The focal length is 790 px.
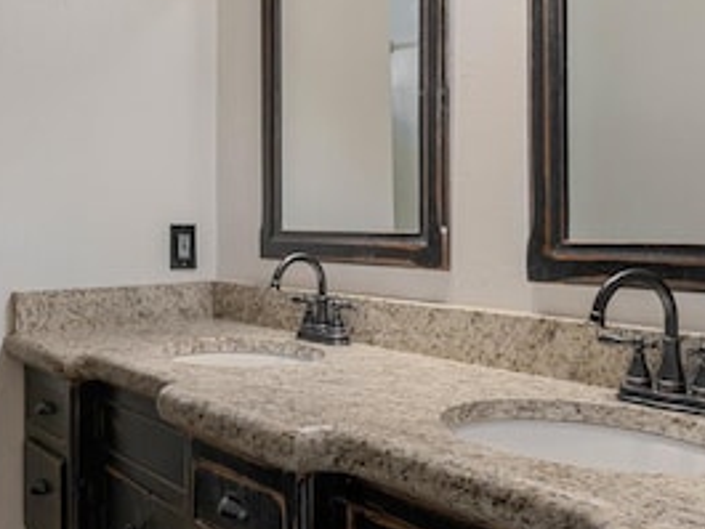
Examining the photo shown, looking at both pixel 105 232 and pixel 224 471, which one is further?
pixel 105 232

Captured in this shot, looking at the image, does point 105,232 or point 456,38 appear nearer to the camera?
point 456,38

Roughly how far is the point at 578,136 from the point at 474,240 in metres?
0.30

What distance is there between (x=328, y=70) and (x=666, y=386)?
1.11 m

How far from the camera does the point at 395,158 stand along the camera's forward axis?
1780 millimetres

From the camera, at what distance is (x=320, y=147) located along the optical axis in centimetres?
197

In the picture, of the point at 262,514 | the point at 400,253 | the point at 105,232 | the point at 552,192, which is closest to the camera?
the point at 262,514

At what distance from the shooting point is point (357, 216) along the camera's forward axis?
188 cm

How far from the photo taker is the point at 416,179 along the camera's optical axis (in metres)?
1.72

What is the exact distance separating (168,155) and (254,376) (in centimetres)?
101

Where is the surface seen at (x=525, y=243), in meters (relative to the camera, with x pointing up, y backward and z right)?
(0.04, -1.52, 0.32)

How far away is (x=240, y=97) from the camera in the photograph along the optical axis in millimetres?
2216

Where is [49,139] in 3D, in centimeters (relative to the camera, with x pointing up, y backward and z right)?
(33, -198, -80)

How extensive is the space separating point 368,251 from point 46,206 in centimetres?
86

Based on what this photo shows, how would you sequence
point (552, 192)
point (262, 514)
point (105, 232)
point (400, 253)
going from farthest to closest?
point (105, 232), point (400, 253), point (552, 192), point (262, 514)

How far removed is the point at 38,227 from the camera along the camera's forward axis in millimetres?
1975

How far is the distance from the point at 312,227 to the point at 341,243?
126mm

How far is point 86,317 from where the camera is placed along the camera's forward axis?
2040 millimetres

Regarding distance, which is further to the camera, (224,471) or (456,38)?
(456,38)

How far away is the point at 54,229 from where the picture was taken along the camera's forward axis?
201 cm

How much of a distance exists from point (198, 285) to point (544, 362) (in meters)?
1.15

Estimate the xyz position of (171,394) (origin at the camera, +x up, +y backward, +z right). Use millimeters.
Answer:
(-214, -1299, -305)

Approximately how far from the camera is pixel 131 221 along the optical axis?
215 centimetres
